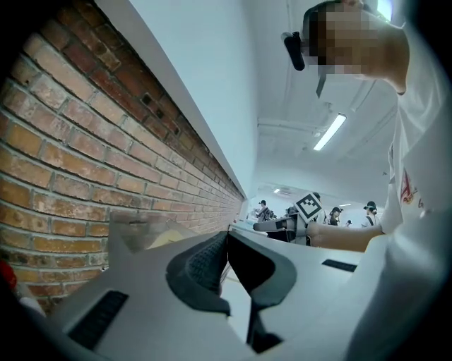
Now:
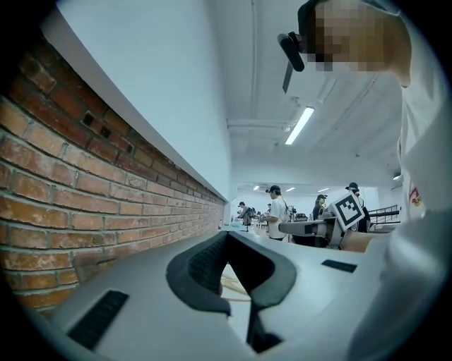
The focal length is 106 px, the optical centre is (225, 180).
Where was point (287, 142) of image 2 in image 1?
[315, 148]
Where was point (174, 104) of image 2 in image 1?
[218, 99]
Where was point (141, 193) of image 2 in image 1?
[179, 171]
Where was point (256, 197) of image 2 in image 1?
[274, 200]
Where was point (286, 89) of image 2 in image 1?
[319, 94]
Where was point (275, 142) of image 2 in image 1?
[304, 146]
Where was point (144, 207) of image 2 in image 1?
[179, 183]
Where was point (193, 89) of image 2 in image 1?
[233, 87]
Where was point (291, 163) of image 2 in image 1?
[317, 170]
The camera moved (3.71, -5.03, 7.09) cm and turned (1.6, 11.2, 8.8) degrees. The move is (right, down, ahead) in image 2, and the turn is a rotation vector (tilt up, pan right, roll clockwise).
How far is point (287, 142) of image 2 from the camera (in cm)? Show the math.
In image 1: (315, 148)
Lens distortion: too large to triangulate
Estimated depth ≈ 240.7 cm
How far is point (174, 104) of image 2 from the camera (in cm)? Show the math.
In image 1: (218, 99)
Lens distortion: too large to triangulate
Estimated depth ≈ 38.6 cm
